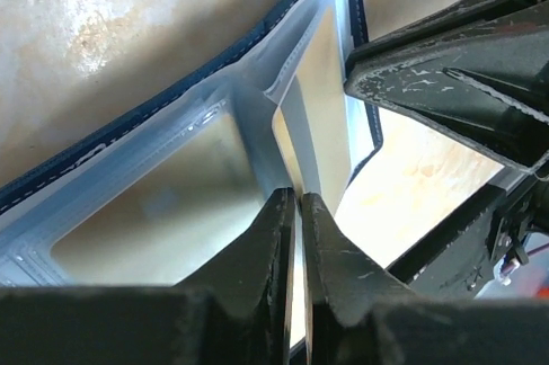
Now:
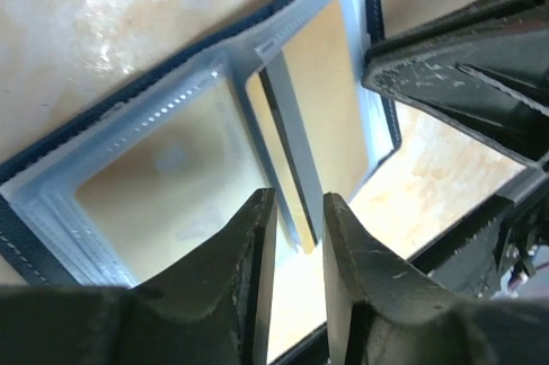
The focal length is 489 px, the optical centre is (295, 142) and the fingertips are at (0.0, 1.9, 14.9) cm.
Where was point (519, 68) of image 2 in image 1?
[510, 71]
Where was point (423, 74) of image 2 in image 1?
[409, 80]
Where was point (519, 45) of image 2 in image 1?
[510, 48]
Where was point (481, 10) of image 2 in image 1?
[470, 10]
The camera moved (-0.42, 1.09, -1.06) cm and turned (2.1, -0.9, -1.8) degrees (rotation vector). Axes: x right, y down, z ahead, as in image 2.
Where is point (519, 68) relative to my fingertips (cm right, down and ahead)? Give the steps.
In image 1: (510, 71)
Lens distortion: small
With the camera's turn undone = (510, 71) rotated by (-2.1, 0.9, 1.8) degrees = (520, 96)
Shift in y = 96 - 68 = 28 px
Pixels from centre = 96 - 142 = -46 px
Depth = (focal length * move down - pixels from centre * move ahead) / shift = (489 * 1.09 - (-46) * (-1.06)) / 28 = (533.01 - 48.76) / 28 = 484.25 / 28 = 17.3 cm
Right of the camera = (x - centre x) * depth / focal length = (519 - 295) * 17.3 / 489 = 7.9 cm
Down from the camera = (y - centre y) * depth / focal length = (68 - 142) * 17.3 / 489 = -2.6 cm
Offset = (right, down, depth) - fingertips = (7.9, -2.6, 17.3) - (0.0, 1.9, 14.9) = (7.9, -4.5, 2.4) cm
Is that point where the fingertips would close? no
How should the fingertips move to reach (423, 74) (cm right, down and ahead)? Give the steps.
In image 1: (409, 80)
Lens distortion: small
With the camera's turn undone = (409, 80) rotated by (-2.1, 0.9, 1.8) degrees = (418, 102)
Shift in y = 102 - 74 = 28 px
Pixels from centre = 102 - 142 = -40 px
Depth = (focal length * move down - pixels from centre * move ahead) / shift = (489 * 1.09 - (-40) * (-1.06)) / 28 = (533.01 - 42.4) / 28 = 490.61 / 28 = 17.5 cm
Right of the camera = (x - centre x) * depth / focal length = (423 - 295) * 17.5 / 489 = 4.6 cm
Down from the camera = (y - centre y) * depth / focal length = (74 - 142) * 17.5 / 489 = -2.4 cm
Offset = (right, down, depth) - fingertips = (4.6, -2.4, 17.5) - (0.0, 1.9, 14.9) = (4.6, -4.3, 2.6) cm
Is that point where the fingertips would close? no
